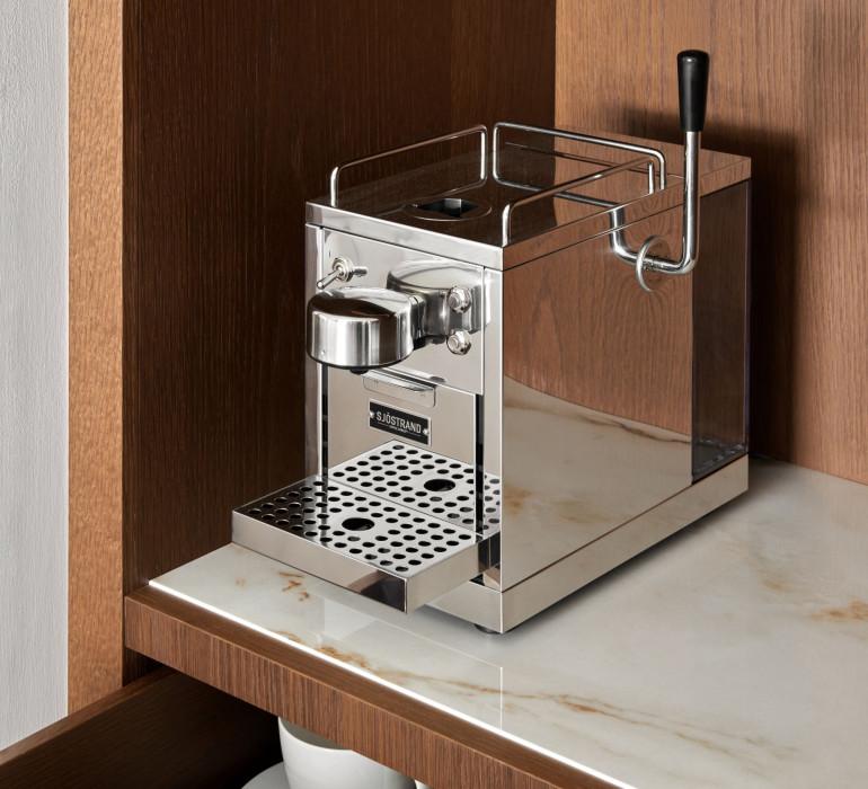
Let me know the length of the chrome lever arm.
0.16m, roughly.

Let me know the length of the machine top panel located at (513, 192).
0.30m, roughly.

